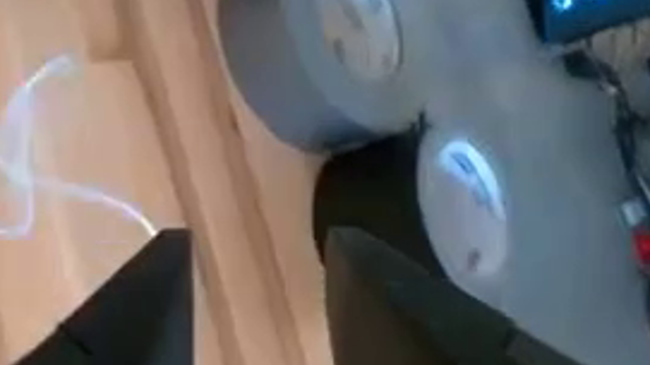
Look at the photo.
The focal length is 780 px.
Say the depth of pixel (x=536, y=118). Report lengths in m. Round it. roughly 2.59 m
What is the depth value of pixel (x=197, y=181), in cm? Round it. roughly 40 cm
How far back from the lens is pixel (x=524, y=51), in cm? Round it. roughly 266 cm
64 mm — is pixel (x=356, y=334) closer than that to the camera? nope
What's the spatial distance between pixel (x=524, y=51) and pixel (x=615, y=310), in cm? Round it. roughly 88 cm
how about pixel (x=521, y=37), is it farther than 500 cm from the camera nope
